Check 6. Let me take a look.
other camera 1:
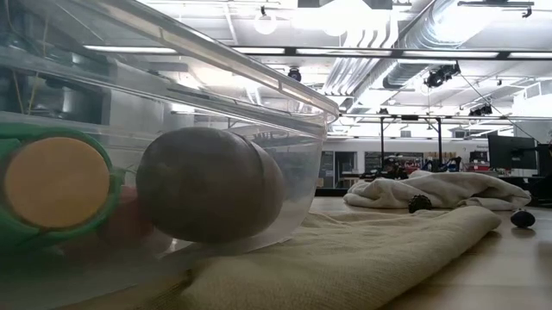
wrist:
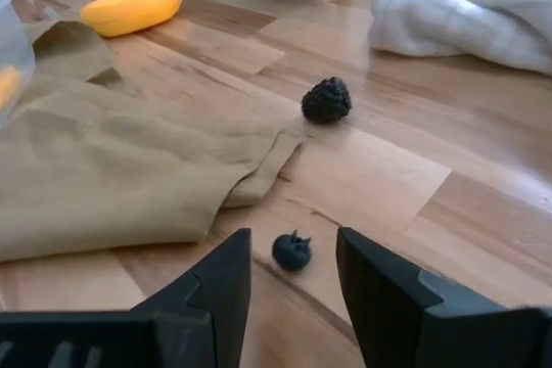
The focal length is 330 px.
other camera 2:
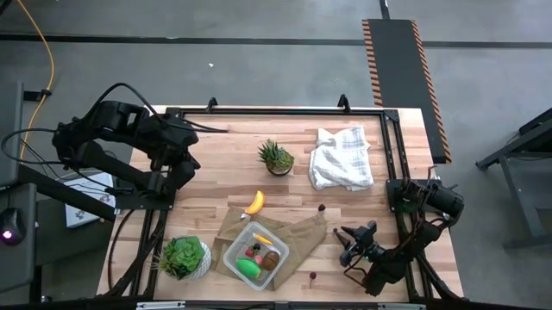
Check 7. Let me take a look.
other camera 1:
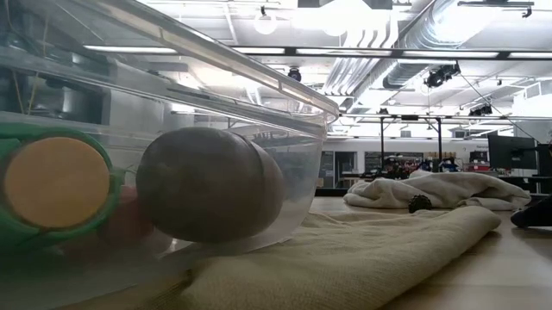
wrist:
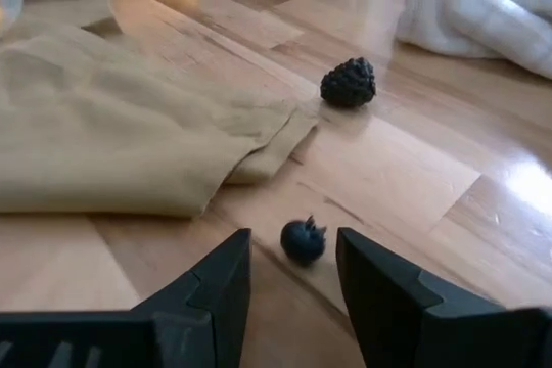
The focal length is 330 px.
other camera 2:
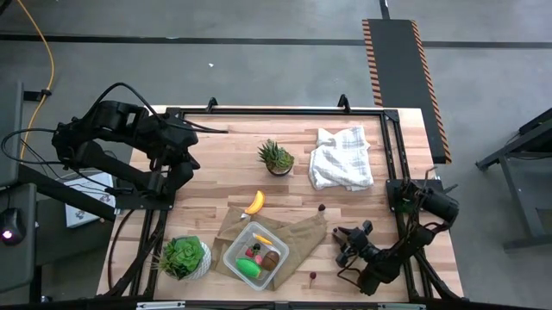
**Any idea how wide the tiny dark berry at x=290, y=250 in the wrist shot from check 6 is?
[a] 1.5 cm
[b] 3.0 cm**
[a]

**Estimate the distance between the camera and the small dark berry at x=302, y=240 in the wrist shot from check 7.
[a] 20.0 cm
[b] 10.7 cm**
[b]

